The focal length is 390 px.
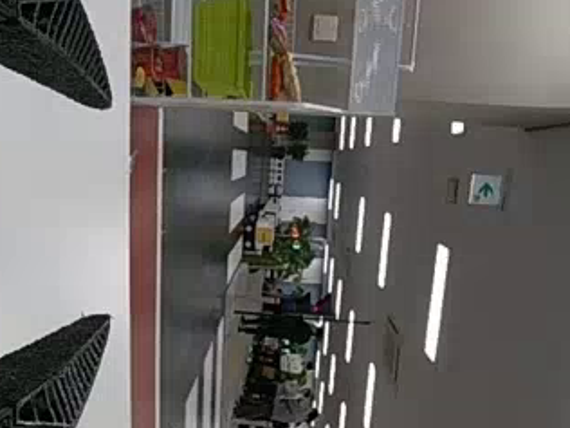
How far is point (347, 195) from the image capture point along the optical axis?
781.5 cm

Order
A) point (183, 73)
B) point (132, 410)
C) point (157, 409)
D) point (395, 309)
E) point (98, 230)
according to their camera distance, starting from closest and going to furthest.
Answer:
point (98, 230), point (183, 73), point (132, 410), point (157, 409), point (395, 309)

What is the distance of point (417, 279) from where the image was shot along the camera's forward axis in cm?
496.8

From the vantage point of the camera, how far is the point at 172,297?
3623 millimetres

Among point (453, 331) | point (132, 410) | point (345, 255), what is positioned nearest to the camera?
point (132, 410)

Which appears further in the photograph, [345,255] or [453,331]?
[345,255]

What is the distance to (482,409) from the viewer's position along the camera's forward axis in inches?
131.94

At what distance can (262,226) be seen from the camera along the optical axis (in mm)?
7716

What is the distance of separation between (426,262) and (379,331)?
2.25 metres

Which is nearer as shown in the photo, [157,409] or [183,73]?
[183,73]

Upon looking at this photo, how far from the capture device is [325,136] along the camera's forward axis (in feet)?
26.22

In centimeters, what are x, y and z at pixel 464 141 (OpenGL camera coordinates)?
(174.4, 70.5, -386.0)

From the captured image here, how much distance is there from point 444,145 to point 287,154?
13.788ft

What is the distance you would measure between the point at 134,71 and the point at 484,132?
3077 mm

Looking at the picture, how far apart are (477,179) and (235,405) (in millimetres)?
6693

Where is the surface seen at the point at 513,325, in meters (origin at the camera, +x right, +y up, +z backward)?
(1.686, -0.828, -2.946)

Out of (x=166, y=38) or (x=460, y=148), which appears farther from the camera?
(x=460, y=148)

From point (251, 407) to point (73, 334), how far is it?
8460mm

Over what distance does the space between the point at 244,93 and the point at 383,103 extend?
1.940 feet

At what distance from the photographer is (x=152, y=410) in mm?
3319

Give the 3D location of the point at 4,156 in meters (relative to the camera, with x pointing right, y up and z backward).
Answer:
(-0.229, 0.047, -0.307)

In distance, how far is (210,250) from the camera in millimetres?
5041

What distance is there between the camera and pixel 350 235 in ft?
26.04
